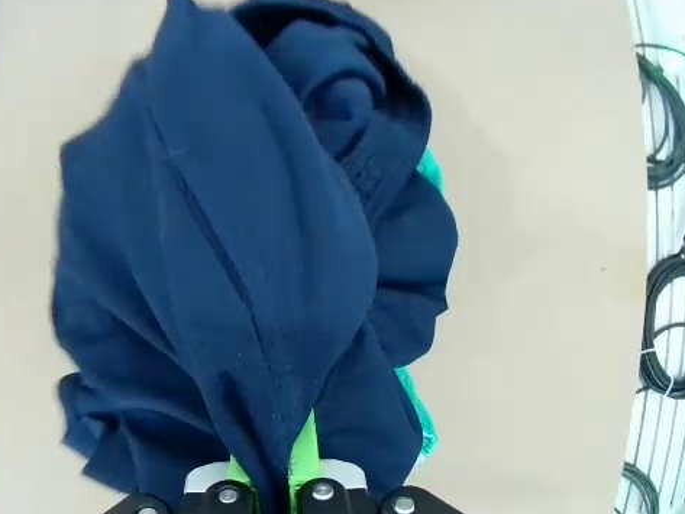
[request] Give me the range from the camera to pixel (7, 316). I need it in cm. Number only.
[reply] 35.5
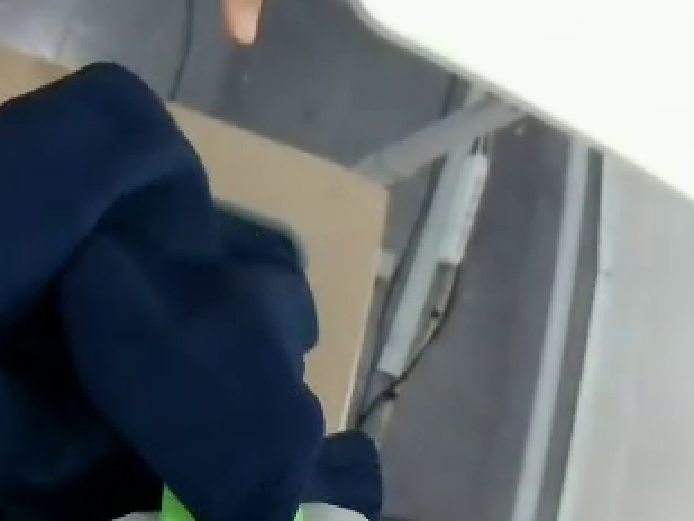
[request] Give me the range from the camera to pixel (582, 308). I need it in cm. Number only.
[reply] 182.2
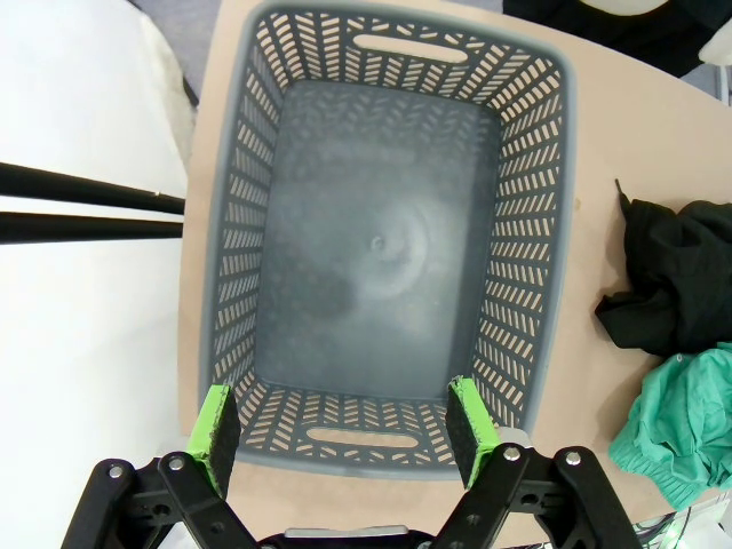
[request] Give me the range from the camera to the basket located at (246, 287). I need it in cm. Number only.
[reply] 32.0
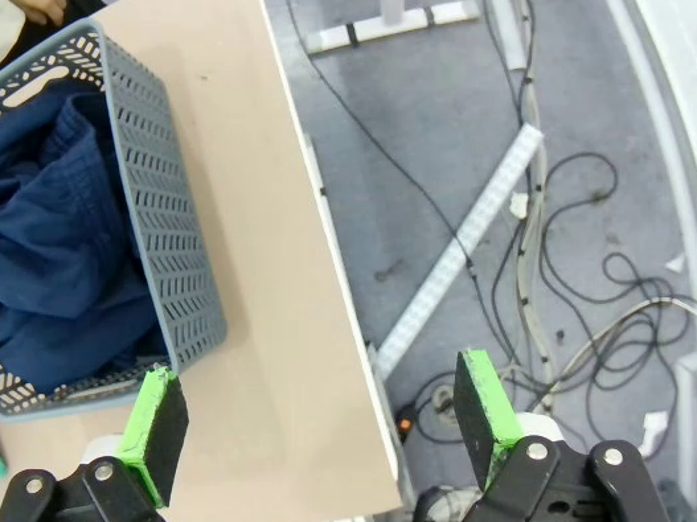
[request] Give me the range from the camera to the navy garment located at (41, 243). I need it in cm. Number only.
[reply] 28.3
